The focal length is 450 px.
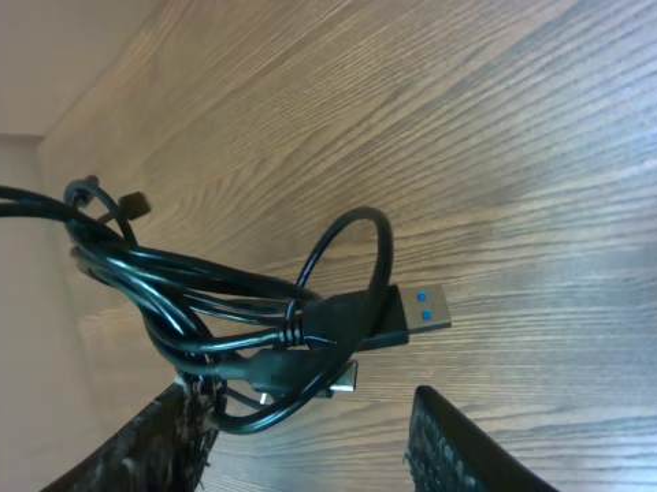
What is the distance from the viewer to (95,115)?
73.8 cm

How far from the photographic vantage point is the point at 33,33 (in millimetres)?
577

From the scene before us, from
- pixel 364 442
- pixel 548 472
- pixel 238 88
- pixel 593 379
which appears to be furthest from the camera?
pixel 238 88

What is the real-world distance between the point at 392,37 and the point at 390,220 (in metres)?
0.161

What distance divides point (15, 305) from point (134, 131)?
1.558ft

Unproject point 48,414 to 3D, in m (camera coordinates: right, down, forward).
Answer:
(-0.556, 0.336, 0.854)

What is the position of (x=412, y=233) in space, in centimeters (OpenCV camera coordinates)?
(7.5, -1.2, 40.3)

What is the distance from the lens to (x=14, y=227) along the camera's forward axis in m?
0.880

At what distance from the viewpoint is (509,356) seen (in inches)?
14.41

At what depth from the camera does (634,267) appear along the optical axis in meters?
0.305

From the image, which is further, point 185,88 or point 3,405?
point 3,405

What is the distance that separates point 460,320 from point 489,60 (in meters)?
0.211

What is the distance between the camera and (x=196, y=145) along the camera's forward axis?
57.8 cm

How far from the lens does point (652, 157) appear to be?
0.291 metres

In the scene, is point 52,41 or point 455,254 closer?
point 455,254

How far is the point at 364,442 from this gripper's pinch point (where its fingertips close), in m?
0.420

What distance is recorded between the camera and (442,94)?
368 millimetres

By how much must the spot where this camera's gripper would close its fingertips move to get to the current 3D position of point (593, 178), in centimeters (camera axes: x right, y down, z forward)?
(18.7, -8.1, 21.7)

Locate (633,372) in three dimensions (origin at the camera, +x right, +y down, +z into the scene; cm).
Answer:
(21.2, 8.8, 31.5)

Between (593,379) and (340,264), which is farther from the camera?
(340,264)

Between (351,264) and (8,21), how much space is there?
0.537 meters

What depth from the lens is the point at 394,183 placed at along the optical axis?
0.407m

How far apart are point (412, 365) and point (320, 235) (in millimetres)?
158

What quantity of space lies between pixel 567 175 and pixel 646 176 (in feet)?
0.151

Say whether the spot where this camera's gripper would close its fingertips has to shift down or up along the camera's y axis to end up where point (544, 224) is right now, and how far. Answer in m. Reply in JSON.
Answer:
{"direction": "up", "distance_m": 0.050}

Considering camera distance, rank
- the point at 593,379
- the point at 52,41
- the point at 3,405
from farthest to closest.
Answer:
the point at 3,405 > the point at 52,41 > the point at 593,379

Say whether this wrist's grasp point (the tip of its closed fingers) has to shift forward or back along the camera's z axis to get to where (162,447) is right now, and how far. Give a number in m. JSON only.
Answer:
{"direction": "back", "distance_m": 0.027}
